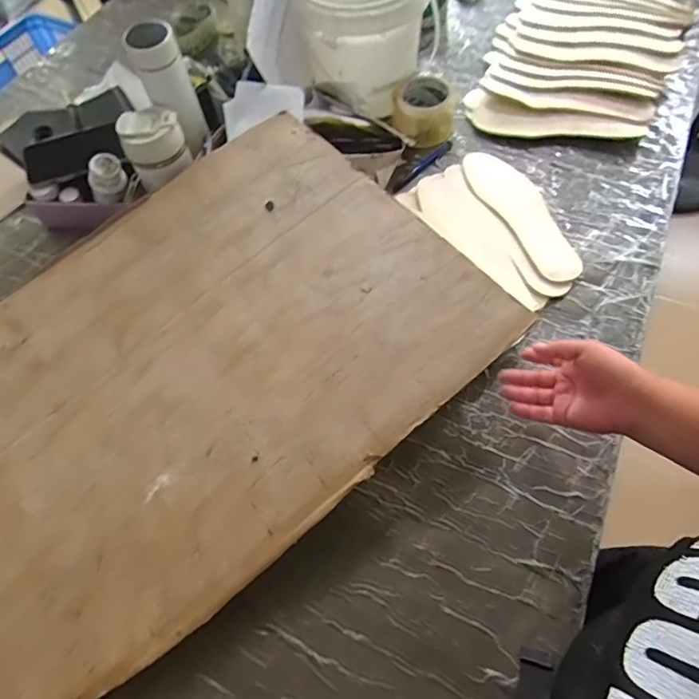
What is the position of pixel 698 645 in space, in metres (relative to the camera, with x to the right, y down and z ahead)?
(0.163, 0.138, 0.233)

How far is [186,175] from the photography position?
69.4cm

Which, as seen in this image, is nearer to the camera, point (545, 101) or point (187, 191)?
point (187, 191)

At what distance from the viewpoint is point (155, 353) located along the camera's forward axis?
1.892 feet

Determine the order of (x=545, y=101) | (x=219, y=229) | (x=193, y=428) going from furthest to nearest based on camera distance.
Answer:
1. (x=545, y=101)
2. (x=219, y=229)
3. (x=193, y=428)

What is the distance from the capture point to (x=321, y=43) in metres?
0.765

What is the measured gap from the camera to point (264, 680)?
48.3cm

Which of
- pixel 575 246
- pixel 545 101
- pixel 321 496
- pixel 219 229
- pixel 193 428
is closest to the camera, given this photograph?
pixel 321 496

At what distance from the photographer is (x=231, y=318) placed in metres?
0.575

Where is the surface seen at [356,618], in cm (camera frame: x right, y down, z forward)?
(0.7, 27.3, 50.6)

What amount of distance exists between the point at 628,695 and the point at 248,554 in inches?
13.01

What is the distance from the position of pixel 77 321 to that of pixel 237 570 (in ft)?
1.195

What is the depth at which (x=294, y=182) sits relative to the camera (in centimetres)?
65.7

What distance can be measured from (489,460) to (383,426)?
156mm

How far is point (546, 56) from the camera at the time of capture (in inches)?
34.29

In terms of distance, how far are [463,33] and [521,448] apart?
83.6 cm

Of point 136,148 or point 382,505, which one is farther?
point 136,148

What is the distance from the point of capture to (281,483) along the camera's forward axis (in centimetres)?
49.8

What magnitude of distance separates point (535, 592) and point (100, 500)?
45.3 cm

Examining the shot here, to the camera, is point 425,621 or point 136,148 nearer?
point 425,621

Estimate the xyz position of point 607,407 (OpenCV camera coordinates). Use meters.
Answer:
(0.235, 0.053, 0.455)

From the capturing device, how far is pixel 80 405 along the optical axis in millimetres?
567

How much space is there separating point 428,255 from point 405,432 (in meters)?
0.209
